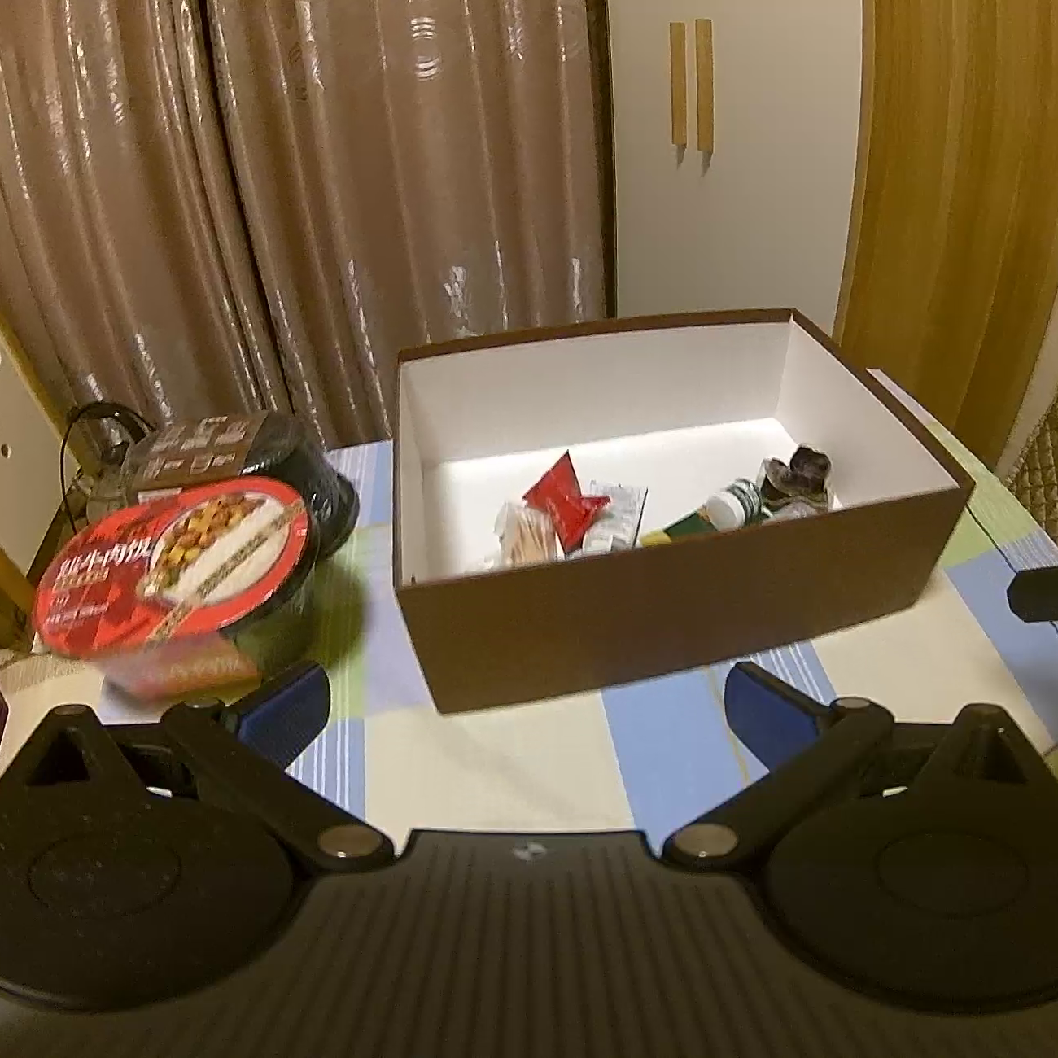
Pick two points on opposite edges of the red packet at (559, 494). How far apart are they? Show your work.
True size ~ 5.3 cm
Endpoints: (542, 476), (588, 527)
Size in pixels = sqrt((588 - 542)**2 + (527 - 476)**2) = 69 px
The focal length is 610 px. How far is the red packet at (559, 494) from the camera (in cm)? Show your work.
Depth = focal length * true size / size in pixels = 610 * 5.3 / 69 = 46.9 cm
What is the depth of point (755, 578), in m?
0.306
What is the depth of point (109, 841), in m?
0.050
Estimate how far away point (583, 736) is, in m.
0.333
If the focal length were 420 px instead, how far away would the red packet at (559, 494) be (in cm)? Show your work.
Depth = focal length * true size / size in pixels = 420 * 5.3 / 69 = 32.3 cm
